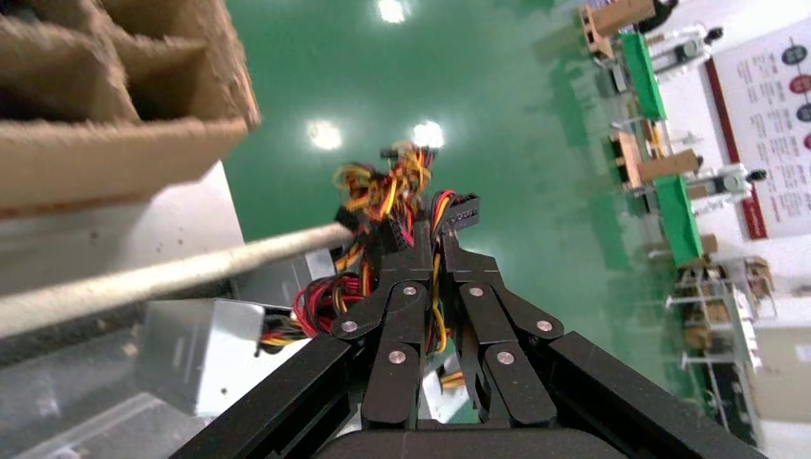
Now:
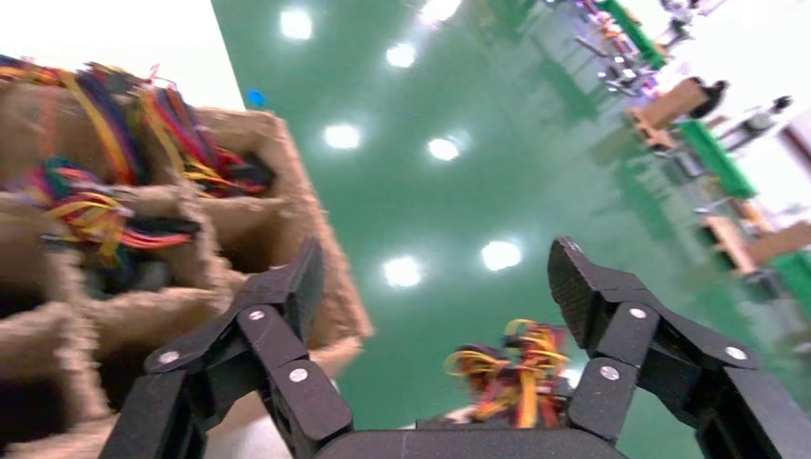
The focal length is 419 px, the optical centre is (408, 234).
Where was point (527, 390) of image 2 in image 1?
[392, 192]
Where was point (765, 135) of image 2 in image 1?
[690, 64]
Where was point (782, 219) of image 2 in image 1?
[677, 145]
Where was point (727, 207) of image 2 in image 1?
[638, 126]
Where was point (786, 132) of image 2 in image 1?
[707, 65]
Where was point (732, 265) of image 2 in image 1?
[624, 179]
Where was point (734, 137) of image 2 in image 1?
[665, 60]
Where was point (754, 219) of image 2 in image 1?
[655, 141]
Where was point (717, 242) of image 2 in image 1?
[619, 157]
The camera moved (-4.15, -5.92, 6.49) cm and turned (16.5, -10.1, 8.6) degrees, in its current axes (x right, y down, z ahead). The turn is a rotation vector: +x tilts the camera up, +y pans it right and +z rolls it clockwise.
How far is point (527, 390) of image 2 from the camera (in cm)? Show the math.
In image 1: (392, 192)
Lens distortion: small
With the camera's turn undone = (392, 192) rotated by (-16.5, 10.1, -8.6) degrees = (470, 311)
Disparity in y = 311 − 390 = -79 px
Pixels from centre = 311 − 234 = 77 px
Depth = (focal length × move down − pixels from centre × move ahead) ÷ disparity = (419 × (-5.92) − 77 × 6.49) ÷ (-79) = (-2480.48 − 499.73) ÷ (-79) = -2980.21 ÷ (-79) = 37.7 cm
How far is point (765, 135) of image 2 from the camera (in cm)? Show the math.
In image 1: (690, 64)
Lens distortion: small
With the camera's turn undone = (690, 64) rotated by (-16.5, 10.1, -8.6) degrees = (756, 133)
Disparity in x = 756 − 765 = -9 px, too small to triangulate
Depth by eye ≈ 416.9 cm
